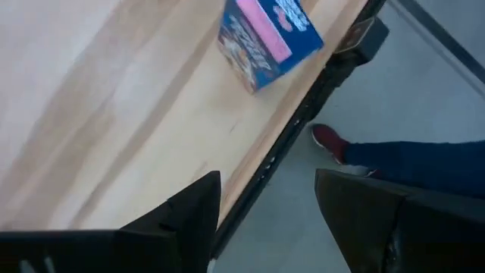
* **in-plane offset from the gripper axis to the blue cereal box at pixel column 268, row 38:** Right 1 centimetre; up 6 centimetres.
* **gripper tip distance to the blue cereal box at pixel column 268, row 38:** 11 centimetres.
